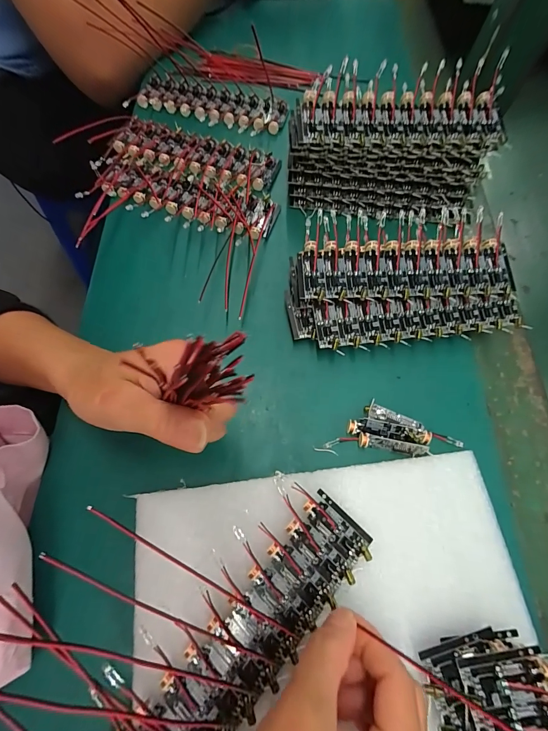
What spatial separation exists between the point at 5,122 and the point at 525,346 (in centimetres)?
80.7

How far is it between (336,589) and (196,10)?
70.1 cm

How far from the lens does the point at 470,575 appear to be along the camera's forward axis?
193 millimetres

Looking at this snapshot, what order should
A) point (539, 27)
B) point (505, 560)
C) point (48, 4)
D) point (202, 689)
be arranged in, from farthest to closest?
point (48, 4) > point (539, 27) > point (505, 560) > point (202, 689)

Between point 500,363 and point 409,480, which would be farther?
point 500,363

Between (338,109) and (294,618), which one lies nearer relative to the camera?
(294,618)

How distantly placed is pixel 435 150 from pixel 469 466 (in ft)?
0.79

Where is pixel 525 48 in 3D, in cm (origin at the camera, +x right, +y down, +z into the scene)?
(19.5, -24.5, 25.5)

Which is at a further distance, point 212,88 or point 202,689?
point 212,88

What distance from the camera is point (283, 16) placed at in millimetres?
463

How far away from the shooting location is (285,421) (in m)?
0.23

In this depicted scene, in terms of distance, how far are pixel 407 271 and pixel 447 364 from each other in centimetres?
7.6

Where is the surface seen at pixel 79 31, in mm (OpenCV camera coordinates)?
(-187, -321, 317)

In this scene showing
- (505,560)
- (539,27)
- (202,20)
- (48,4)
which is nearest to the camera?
(505,560)

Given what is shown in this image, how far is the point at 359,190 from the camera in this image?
0.29 m

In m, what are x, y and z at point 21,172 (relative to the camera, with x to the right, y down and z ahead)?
(-0.472, -0.361, 0.617)

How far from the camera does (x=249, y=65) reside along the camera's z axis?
37.5 cm

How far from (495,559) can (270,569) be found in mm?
134

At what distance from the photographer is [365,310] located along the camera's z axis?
24.7 centimetres

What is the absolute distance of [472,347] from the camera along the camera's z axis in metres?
0.25

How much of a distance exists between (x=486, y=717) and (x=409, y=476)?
111 millimetres

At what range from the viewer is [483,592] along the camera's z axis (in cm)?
18.8

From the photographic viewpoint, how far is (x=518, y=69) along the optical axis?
26.8 centimetres
